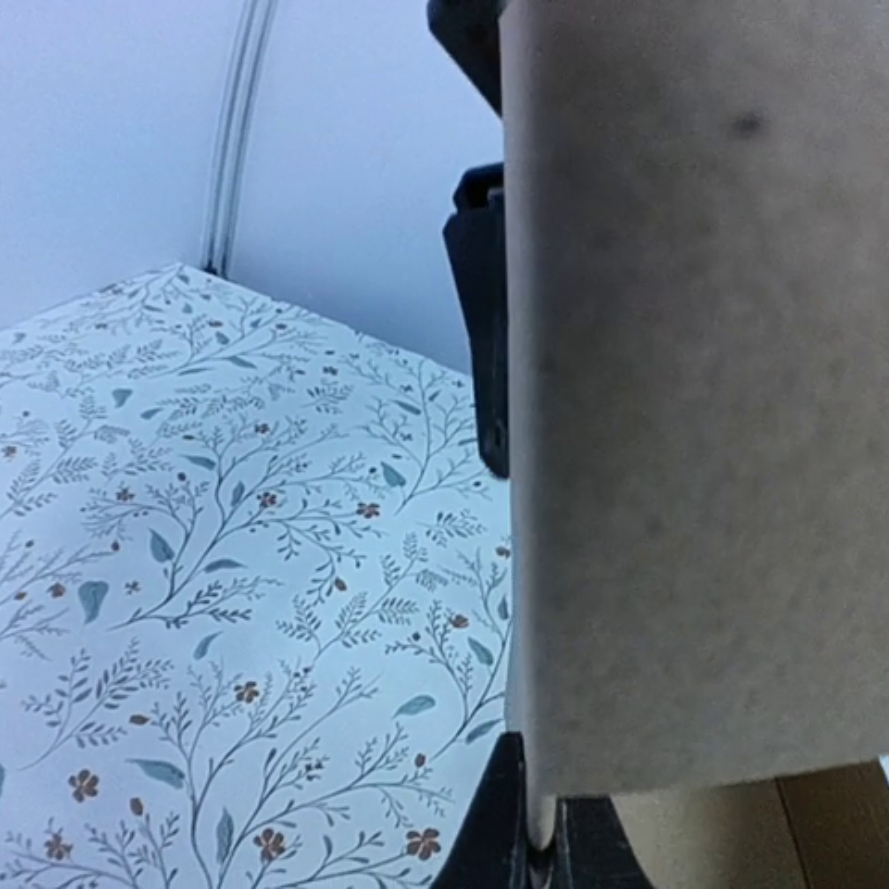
> To grab the cardboard seen at (826, 828), should the gripper move toward the right or left side of the image?
Right.
> Going by the picture, should the cardboard seen at (826, 828) be shifted left or right to make it more off-centre?
Right.
> With x increasing rightward, is the step dx from the image centre to the flowered table cloth seen at (234, 547) positive?
No.
